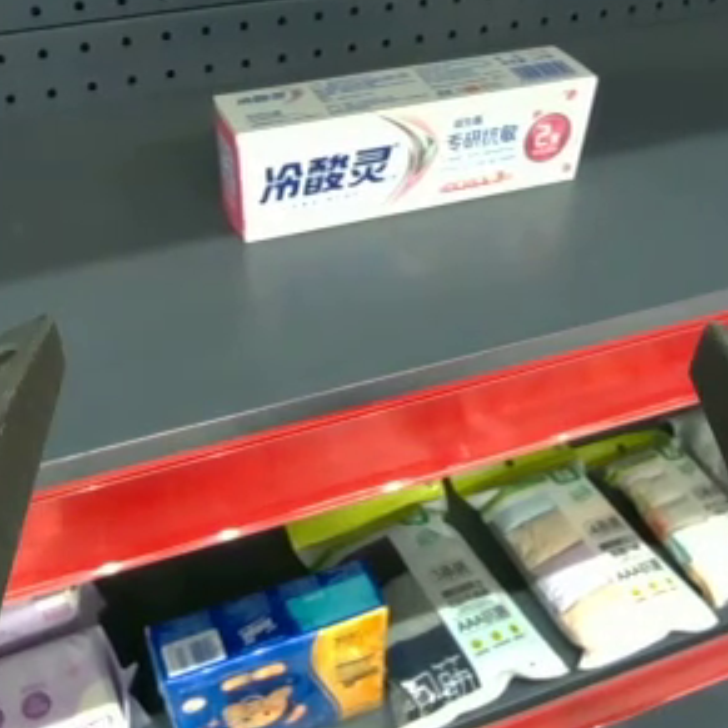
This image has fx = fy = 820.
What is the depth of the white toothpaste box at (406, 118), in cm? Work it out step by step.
Real span ≈ 7.0 cm
Edges: (399, 69), (420, 207)
Span in the image = √((420 − 399)² + (207 − 69)²) = 140 px
Depth = focal length × real span / span in the image = 820 × 7.0 / 140 = 41.0 cm
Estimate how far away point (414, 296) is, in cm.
38.1
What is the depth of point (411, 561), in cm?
72.5
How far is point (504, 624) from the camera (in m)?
0.683
